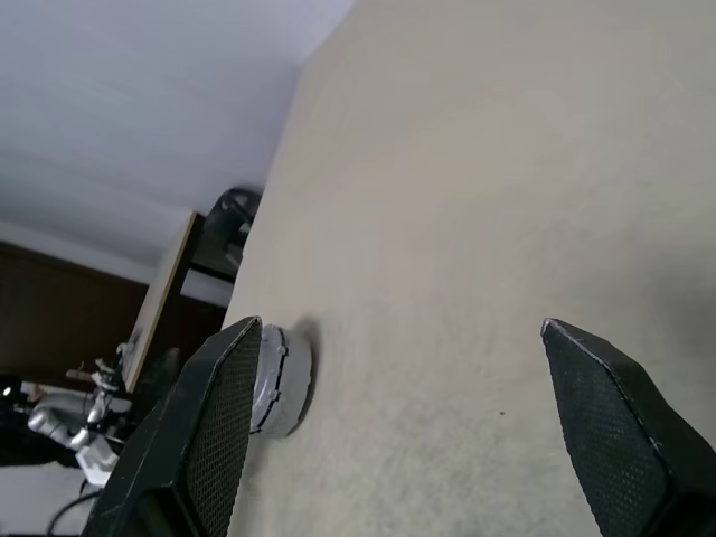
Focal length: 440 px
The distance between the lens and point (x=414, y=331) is 231 mm.
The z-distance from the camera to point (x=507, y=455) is 161 mm.
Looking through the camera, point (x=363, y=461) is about 235 mm away.
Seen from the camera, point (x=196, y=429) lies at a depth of 67 mm.
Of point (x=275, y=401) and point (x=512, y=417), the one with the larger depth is point (x=275, y=401).
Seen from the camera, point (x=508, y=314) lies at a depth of 182 mm.
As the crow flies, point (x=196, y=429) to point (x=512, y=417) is 132 mm.
